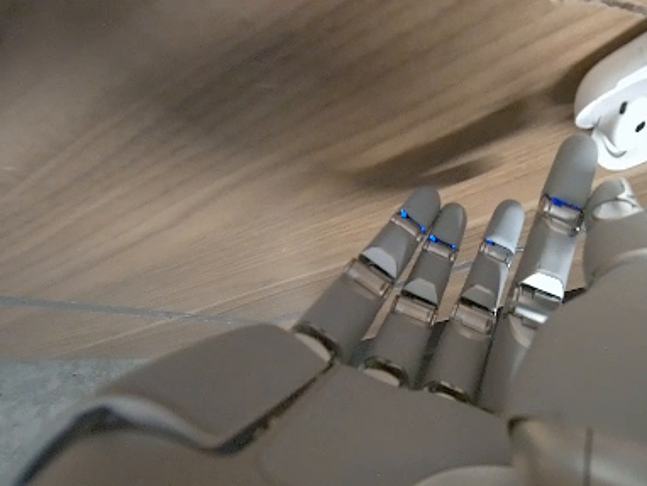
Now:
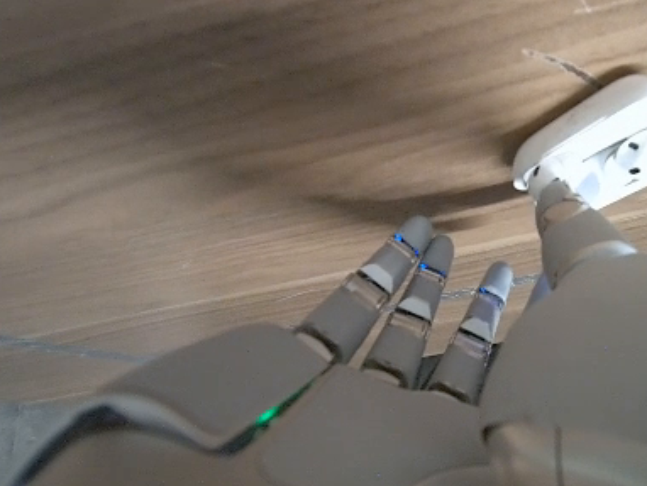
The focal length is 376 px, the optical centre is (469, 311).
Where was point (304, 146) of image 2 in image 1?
[354, 138]
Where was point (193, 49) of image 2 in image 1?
[247, 78]
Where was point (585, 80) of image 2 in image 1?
[636, 12]
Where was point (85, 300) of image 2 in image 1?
[220, 282]
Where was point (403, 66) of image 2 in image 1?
[429, 47]
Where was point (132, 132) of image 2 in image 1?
[220, 153]
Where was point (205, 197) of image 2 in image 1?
[285, 194]
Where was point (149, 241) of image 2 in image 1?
[253, 234]
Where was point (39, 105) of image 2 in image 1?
[154, 147]
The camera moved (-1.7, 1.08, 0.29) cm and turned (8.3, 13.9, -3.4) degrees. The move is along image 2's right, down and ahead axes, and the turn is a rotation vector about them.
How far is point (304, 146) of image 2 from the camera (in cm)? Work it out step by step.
Same point in image 1: (354, 138)
Lens distortion: small, but non-square pixels can throw off triangulation
Estimated depth ~ 14.1 cm
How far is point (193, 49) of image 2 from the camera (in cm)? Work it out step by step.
Same point in image 1: (247, 78)
Lens distortion: small, but non-square pixels can throw off triangulation
Estimated depth ~ 10.3 cm
